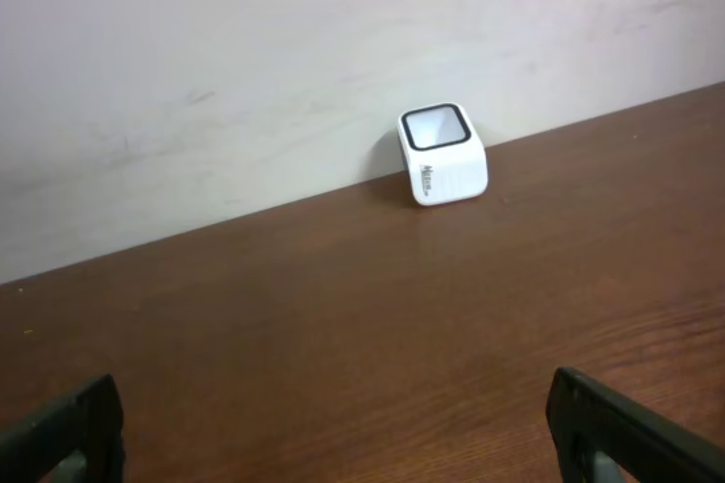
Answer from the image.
Query: How far is the white barcode scanner from me, looking through this camera in centimeters? No need to be exact. Format: JSON
Result: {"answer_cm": 51}
Query: The white barcode scanner less wide than 20 centimetres? Format: JSON
Result: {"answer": true}
